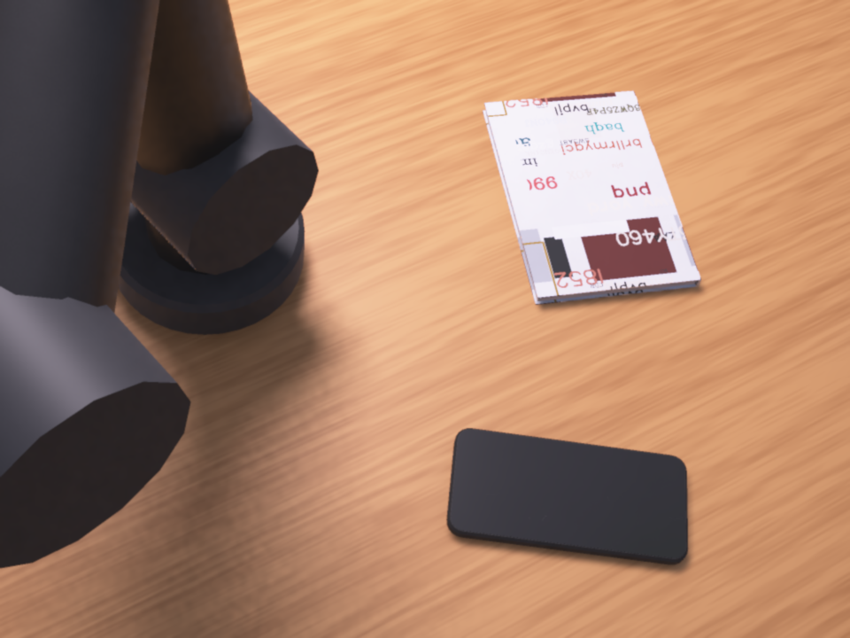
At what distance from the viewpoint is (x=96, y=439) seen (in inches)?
17.65

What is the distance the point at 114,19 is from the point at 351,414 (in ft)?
1.194

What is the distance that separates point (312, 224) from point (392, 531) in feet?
0.766

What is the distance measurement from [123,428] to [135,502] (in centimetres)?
29.5

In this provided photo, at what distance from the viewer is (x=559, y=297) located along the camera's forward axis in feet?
2.760

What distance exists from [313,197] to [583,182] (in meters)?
0.196

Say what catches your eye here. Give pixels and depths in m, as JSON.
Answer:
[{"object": "book", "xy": [588, 198], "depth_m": 0.881}]

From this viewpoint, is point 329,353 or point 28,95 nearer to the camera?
point 28,95

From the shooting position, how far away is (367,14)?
967 millimetres

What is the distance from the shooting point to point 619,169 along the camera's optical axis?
35.33 inches

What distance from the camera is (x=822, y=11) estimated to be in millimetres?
1020

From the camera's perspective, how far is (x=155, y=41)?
0.586 meters

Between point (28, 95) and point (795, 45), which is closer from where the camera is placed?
point (28, 95)

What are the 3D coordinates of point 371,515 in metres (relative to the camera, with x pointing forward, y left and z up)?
(0.748, 0.033, -0.121)

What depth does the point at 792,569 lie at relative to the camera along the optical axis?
0.757 m

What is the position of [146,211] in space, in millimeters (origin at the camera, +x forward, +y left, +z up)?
(716, 164, 63)

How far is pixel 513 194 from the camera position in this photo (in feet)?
2.873

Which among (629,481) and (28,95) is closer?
(28,95)
